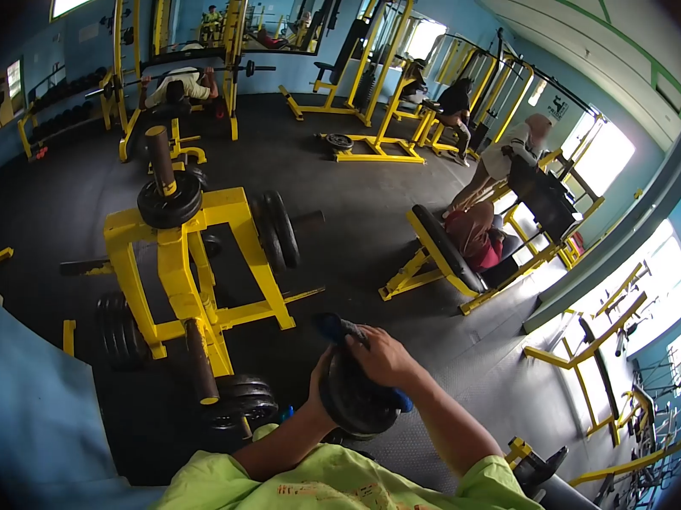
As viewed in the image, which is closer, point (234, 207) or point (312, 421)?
point (312, 421)

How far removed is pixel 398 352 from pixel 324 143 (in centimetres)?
250.8

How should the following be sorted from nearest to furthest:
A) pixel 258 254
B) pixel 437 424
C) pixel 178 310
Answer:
pixel 437 424, pixel 178 310, pixel 258 254

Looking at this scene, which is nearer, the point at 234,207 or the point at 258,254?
the point at 234,207

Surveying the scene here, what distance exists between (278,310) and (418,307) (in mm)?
1066

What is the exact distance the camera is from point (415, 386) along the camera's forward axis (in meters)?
0.323

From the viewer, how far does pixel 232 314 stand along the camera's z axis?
3.459 ft

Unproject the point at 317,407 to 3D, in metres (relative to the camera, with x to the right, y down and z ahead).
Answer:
(-0.032, 0.218, 0.329)

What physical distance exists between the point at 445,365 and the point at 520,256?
177.9cm

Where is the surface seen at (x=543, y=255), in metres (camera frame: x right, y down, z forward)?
(1.736, -0.002, 1.749)

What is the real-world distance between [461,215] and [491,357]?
115.1cm

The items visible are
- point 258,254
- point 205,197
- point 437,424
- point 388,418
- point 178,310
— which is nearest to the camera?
point 437,424

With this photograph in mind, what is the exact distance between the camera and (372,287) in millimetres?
1858

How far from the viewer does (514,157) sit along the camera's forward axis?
5.677 feet

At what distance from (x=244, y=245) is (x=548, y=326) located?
2.986 metres

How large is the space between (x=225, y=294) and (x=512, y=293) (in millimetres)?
2490

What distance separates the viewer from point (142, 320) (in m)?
0.756

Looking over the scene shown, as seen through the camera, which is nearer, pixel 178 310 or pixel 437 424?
pixel 437 424

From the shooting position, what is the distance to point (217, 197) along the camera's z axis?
568 mm

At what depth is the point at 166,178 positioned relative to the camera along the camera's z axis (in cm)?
44.0

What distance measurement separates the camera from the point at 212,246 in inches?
46.44

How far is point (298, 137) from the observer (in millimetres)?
2530

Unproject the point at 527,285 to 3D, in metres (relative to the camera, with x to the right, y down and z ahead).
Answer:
(2.059, 0.323, 2.333)
